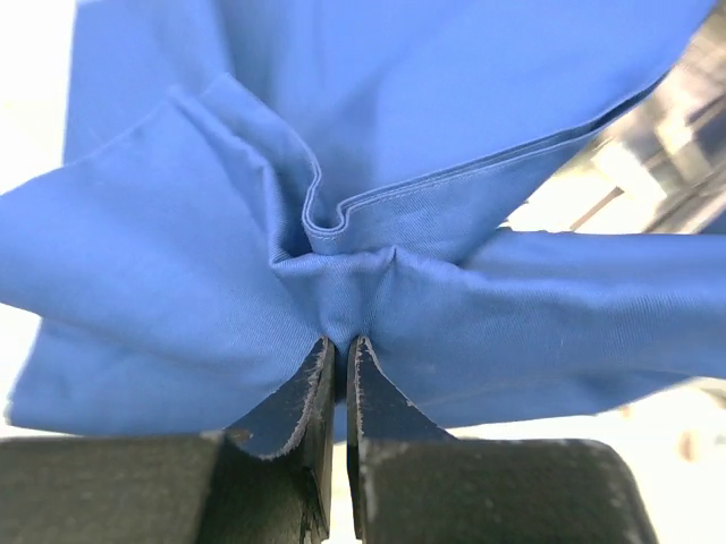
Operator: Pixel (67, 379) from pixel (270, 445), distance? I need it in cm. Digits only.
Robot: 16.7
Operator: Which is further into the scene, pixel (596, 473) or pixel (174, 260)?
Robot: pixel (174, 260)
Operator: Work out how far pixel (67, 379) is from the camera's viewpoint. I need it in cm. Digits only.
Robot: 19.0
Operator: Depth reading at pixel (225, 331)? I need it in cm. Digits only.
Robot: 17.5
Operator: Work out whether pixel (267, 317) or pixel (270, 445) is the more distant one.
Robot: pixel (267, 317)
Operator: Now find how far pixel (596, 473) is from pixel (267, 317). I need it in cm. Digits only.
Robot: 15.6
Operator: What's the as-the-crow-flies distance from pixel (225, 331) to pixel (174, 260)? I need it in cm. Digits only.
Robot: 3.8
